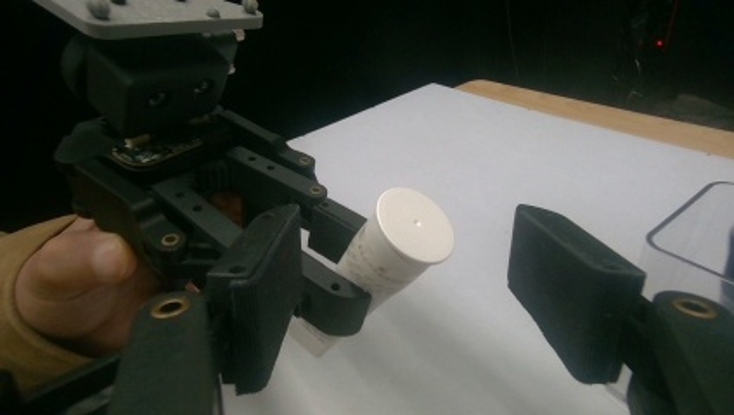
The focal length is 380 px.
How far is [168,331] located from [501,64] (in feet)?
4.97

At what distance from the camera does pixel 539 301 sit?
0.09 m

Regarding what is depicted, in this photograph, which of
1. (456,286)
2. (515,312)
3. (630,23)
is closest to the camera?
(515,312)

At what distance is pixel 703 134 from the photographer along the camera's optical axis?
16.26 inches

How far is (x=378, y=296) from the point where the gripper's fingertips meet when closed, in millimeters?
26

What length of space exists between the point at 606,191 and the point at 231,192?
0.32 metres

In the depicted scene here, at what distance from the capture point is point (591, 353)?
71mm

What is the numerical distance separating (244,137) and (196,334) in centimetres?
13.8

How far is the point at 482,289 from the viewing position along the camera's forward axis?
267mm

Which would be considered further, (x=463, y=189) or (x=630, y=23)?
(x=630, y=23)

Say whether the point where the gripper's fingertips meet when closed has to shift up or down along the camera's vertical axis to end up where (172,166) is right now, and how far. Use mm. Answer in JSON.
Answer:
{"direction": "up", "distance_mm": 23}

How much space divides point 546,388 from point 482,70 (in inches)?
53.58

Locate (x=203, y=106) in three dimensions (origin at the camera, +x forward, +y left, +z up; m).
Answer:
(0.159, 0.069, 0.043)

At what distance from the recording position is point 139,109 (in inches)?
5.22

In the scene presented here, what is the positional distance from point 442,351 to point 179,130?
19.1cm

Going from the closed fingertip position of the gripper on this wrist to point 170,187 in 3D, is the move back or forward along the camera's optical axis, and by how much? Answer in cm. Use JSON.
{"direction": "forward", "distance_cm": 2.8}

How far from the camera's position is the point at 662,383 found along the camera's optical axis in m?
0.06

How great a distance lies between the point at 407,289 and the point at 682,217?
0.17 metres

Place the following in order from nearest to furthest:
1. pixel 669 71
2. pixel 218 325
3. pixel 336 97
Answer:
pixel 218 325
pixel 336 97
pixel 669 71

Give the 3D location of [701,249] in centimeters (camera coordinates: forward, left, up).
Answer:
(17.3, -15.5, -2.0)

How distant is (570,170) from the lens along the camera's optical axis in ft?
1.21

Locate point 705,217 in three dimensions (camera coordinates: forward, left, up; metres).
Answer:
(0.164, -0.148, -0.004)

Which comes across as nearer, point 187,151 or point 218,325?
point 218,325

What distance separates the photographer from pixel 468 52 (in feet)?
4.47

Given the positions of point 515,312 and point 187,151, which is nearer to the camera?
point 187,151

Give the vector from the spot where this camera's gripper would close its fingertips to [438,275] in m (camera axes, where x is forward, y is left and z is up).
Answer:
(0.172, -0.046, -0.045)

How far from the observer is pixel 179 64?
0.440ft
